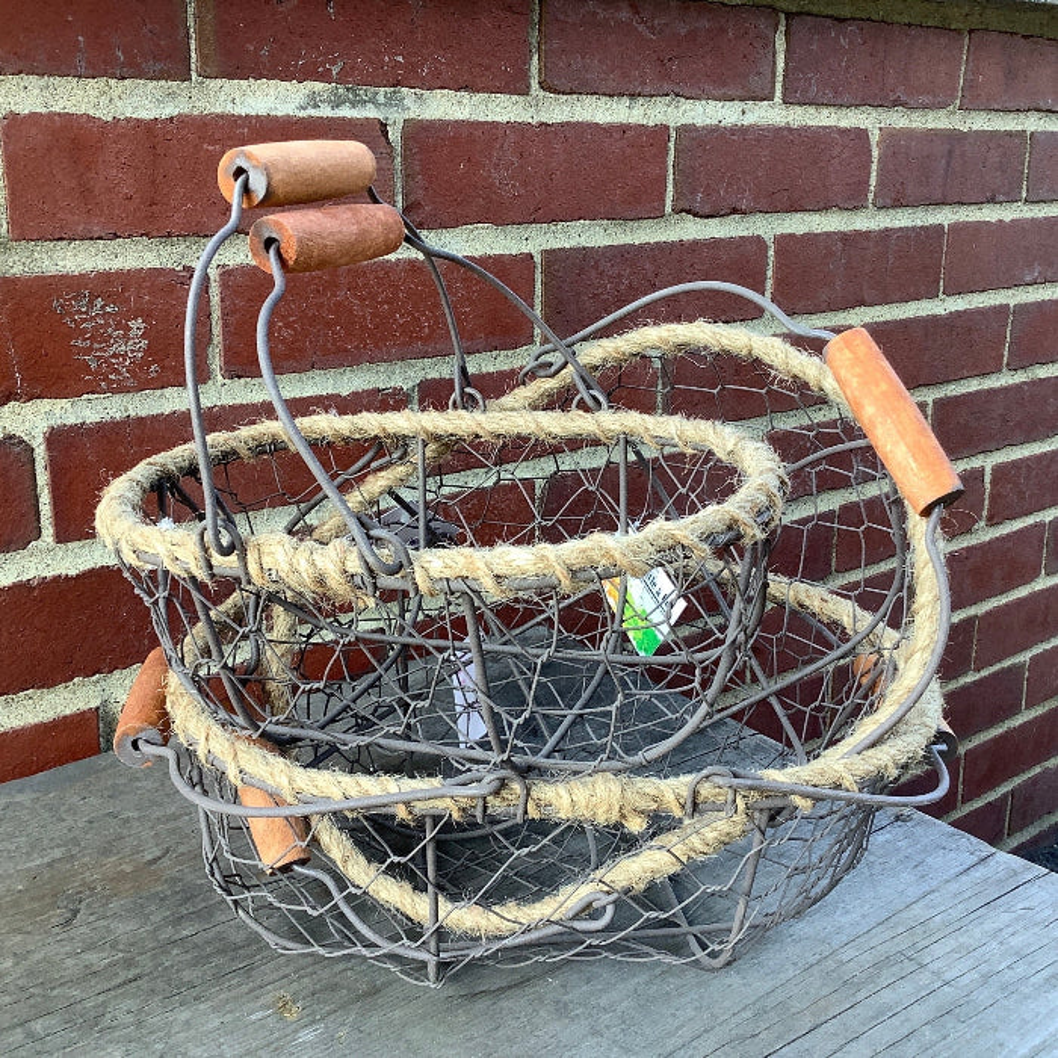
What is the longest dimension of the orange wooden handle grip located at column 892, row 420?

3.0 inches

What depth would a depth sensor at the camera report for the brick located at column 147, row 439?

36.1 inches

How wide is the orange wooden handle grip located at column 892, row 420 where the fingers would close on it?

0.9 inches

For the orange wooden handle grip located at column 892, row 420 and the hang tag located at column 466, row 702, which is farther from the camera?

the hang tag

